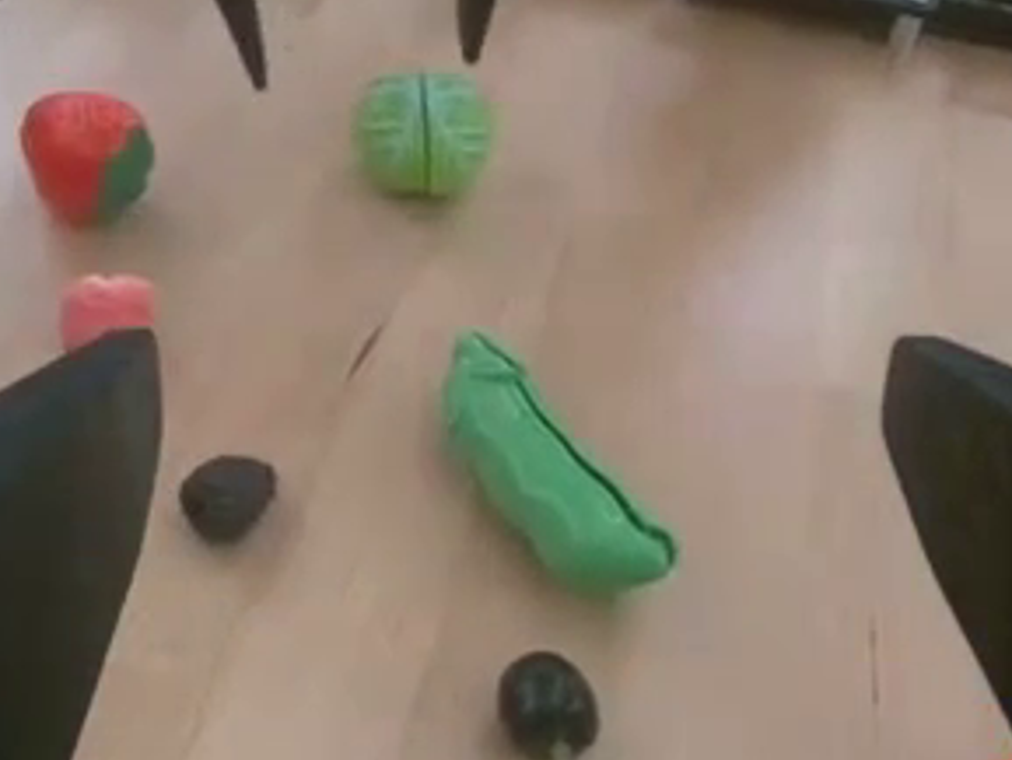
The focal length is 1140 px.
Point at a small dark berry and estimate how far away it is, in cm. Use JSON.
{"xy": [232, 485], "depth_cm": 31.3}
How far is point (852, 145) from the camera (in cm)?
47.4
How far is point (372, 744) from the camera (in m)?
0.281
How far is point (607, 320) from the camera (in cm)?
39.3
